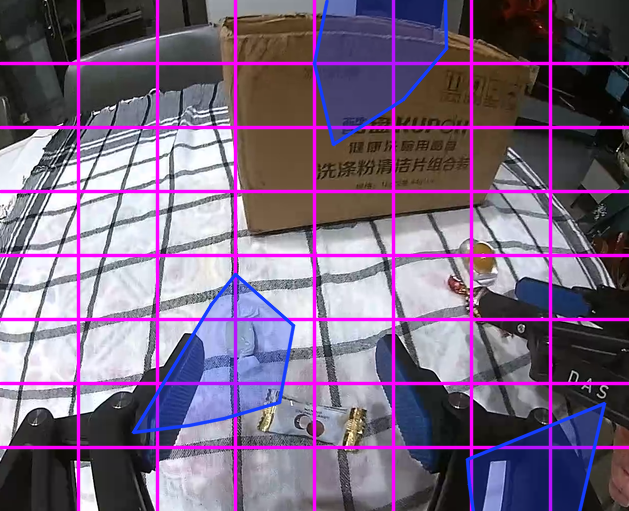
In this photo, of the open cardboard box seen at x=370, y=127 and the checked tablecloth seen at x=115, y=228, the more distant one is the checked tablecloth.
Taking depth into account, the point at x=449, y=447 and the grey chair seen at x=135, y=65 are 69.3 centimeters apart.
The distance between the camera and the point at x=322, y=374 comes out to 18.4 centimeters.
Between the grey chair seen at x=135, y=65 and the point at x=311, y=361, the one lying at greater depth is the grey chair seen at x=135, y=65.
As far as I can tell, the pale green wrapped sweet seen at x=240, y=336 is 18.7 centimeters from the camera.
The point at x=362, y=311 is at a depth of 21.4 centimeters.
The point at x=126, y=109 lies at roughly 42.4 centimeters from the camera.
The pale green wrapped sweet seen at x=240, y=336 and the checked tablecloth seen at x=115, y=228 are 17.3 centimeters apart.
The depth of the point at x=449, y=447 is 6.4 centimeters.
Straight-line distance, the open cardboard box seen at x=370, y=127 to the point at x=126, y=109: 45.5 centimeters.
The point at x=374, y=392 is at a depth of 17.8 centimeters.
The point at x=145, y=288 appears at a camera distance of 21.5 centimeters.
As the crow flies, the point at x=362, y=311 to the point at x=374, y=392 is 5.8 centimeters.
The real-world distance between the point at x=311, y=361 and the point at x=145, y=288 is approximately 13.6 centimeters.
